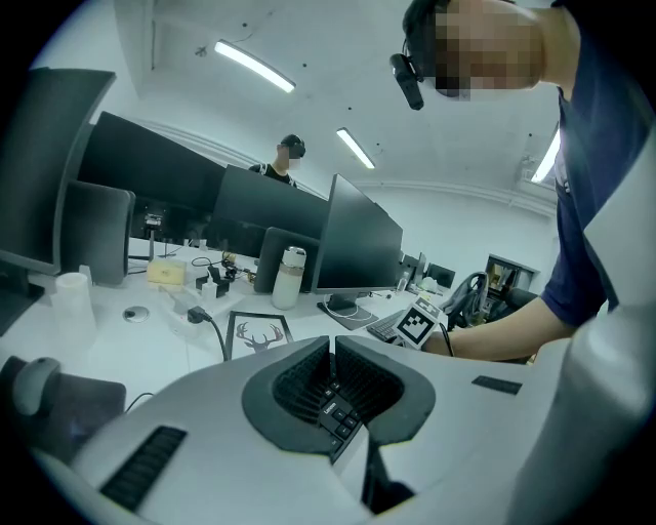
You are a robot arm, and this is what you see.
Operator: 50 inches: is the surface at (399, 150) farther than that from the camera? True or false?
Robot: True.
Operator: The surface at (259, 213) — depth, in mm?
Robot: Around 622 millimeters.
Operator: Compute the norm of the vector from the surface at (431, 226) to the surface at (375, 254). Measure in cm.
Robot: Around 327.5 centimeters.
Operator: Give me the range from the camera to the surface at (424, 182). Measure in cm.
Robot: Around 294.3 centimeters.
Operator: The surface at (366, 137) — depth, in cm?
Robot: Around 277.6 centimeters.
